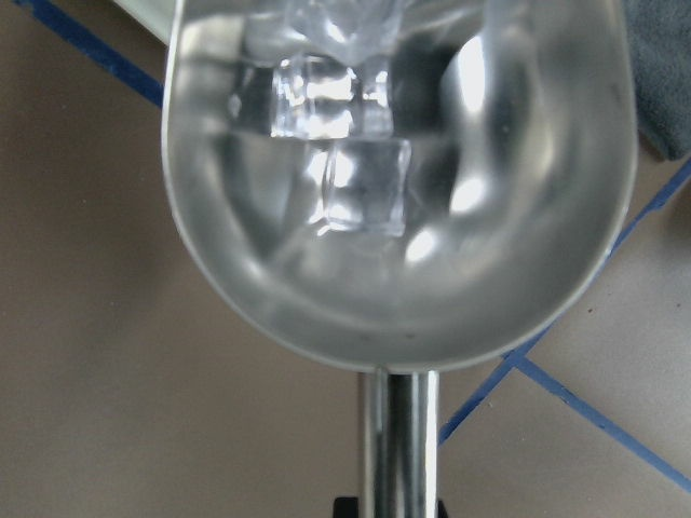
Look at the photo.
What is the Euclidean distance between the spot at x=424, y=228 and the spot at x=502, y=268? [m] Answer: 0.021
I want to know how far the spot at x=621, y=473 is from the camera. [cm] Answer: 40.7
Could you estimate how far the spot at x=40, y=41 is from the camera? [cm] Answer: 21.8
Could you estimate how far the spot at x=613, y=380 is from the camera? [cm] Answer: 36.8
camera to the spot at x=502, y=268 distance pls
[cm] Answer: 11.8
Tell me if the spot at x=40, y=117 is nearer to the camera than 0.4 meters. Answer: Yes
